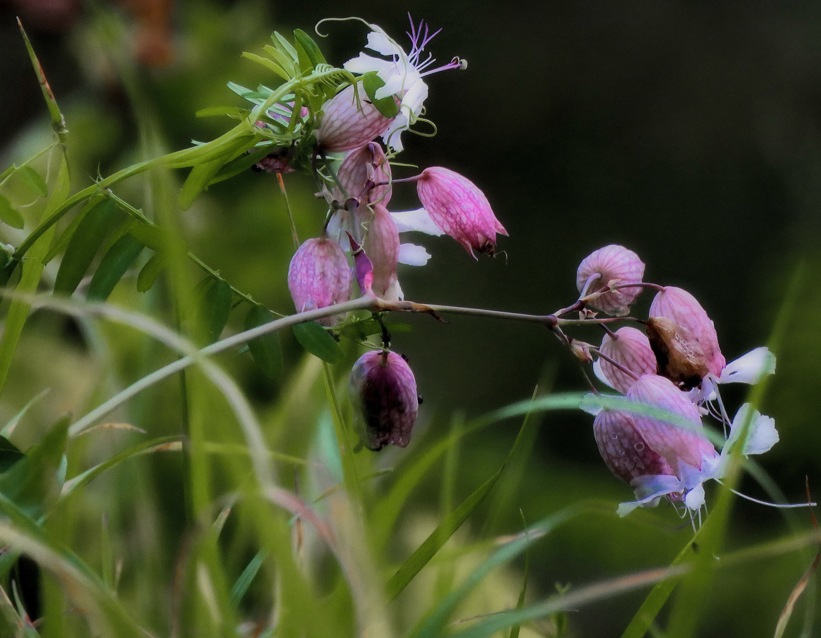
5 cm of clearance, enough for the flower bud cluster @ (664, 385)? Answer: yes
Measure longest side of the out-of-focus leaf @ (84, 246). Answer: 1.7 cm end to end.
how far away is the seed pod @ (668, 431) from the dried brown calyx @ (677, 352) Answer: Just about 1.2 cm.
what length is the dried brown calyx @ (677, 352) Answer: Approximately 1.2 cm.
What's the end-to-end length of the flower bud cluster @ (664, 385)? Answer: close to 4.3 cm
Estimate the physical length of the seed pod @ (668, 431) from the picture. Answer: Estimated 1.7 cm.
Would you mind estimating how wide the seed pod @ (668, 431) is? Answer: That'd be about 1.0 cm.
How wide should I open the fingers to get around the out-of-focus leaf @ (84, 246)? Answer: Maybe 0.5 cm.
